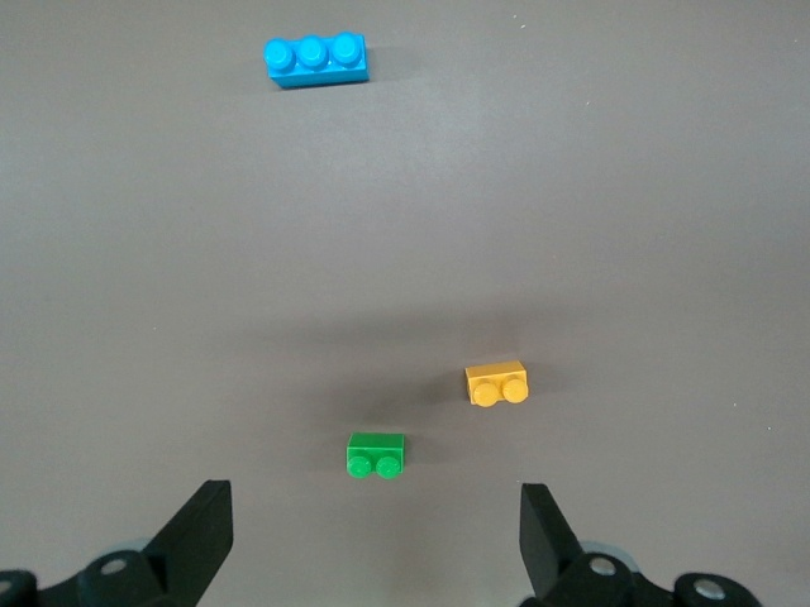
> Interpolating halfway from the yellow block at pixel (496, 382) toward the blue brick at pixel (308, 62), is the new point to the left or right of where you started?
left
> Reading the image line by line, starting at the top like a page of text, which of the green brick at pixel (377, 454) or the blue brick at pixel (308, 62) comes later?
the green brick
